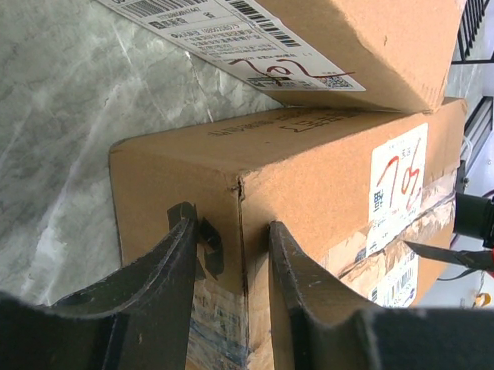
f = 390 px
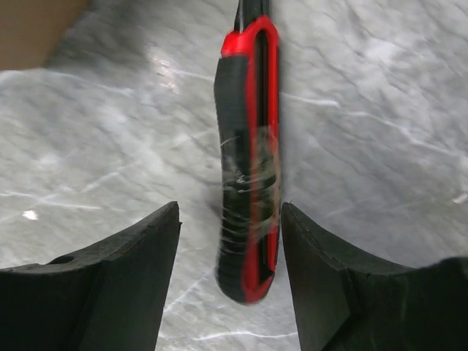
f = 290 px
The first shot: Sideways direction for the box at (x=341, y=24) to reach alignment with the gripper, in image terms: left.
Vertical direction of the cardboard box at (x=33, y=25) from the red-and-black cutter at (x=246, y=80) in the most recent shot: up
